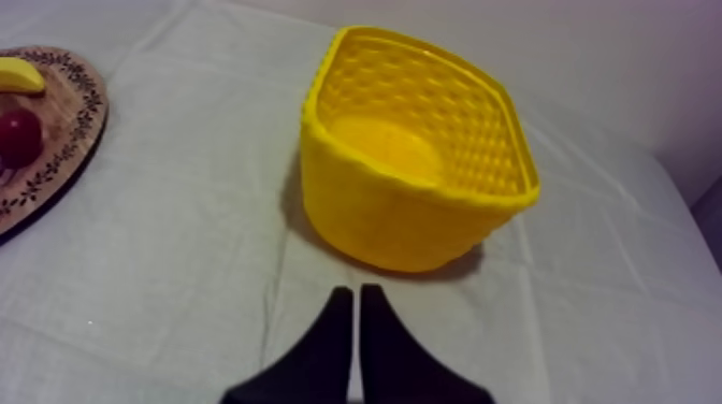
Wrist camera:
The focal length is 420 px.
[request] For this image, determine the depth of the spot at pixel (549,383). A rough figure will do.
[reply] From the viewpoint of this photo, the spot at pixel (549,383) is 12 inches away.
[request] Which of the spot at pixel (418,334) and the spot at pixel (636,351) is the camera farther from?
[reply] Between the spot at pixel (636,351) and the spot at pixel (418,334), the one that lies farther from the camera is the spot at pixel (636,351).
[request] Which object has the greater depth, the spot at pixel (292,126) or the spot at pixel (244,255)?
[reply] Checking the spot at pixel (292,126) against the spot at pixel (244,255), the farther from the camera turns out to be the spot at pixel (292,126).
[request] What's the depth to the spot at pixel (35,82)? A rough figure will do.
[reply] The spot at pixel (35,82) has a depth from the camera of 12 inches.
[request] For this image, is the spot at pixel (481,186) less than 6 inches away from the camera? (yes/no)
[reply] no
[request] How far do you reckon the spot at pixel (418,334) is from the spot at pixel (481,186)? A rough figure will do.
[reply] The segment joining the spot at pixel (418,334) and the spot at pixel (481,186) has a length of 6 inches.
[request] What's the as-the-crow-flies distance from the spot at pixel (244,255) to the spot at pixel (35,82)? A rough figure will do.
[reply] Straight-line distance, the spot at pixel (244,255) to the spot at pixel (35,82): 11 inches.
